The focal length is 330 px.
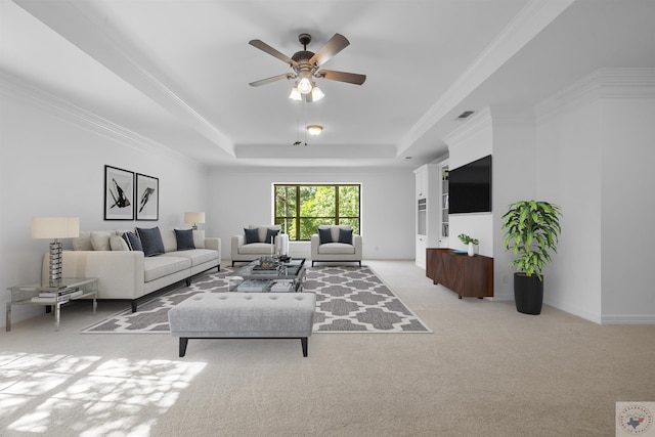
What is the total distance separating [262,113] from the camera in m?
5.26

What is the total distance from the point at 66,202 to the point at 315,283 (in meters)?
3.60

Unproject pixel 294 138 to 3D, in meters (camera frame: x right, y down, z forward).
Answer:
(-0.71, -1.71, 6.97)

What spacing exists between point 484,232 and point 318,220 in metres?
5.31

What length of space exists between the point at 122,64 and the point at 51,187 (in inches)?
73.1

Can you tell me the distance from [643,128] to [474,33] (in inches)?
82.2

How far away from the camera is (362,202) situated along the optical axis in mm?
8969

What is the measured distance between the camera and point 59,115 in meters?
3.98

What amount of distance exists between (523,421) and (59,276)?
4.19 meters

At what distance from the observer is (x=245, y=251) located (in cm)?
716

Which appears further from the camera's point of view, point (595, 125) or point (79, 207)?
point (79, 207)

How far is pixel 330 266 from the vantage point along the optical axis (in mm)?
7371

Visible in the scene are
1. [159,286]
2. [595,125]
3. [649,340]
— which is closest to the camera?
[649,340]

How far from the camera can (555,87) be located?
143 inches

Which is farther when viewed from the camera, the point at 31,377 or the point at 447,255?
the point at 447,255

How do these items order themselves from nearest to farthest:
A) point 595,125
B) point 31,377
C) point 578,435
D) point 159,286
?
point 578,435 < point 31,377 < point 595,125 < point 159,286

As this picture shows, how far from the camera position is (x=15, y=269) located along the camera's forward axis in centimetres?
345

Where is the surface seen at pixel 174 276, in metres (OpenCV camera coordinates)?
(-2.15, 0.82, 4.58)

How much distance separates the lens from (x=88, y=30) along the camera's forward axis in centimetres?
274

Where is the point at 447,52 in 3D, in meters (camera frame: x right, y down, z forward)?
(1.23, -1.70, 3.33)

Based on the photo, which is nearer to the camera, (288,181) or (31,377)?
(31,377)

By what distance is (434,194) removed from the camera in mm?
7086

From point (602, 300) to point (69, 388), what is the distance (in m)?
4.63
